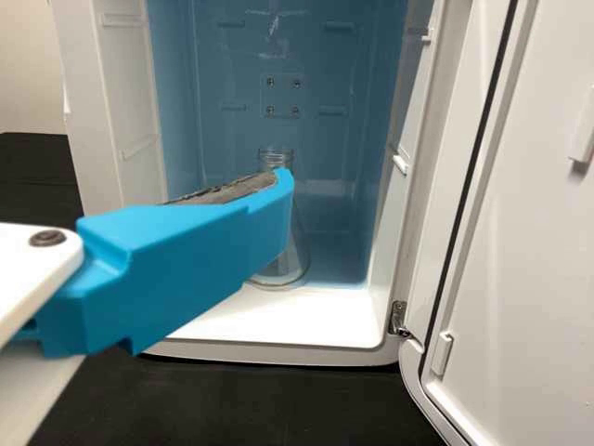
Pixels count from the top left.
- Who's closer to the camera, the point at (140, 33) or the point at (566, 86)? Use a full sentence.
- Of the point at (140, 33) and the point at (566, 86), the one in front from the camera's view is the point at (566, 86).
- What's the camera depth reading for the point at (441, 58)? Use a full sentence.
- In camera coordinates, the point at (441, 58) has a depth of 25.2 cm.
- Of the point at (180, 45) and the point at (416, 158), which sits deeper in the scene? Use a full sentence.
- For the point at (180, 45) versus the point at (416, 158), the deeper object is the point at (180, 45).
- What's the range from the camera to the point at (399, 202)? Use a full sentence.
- The point at (399, 202) has a depth from the camera of 31.2 cm.
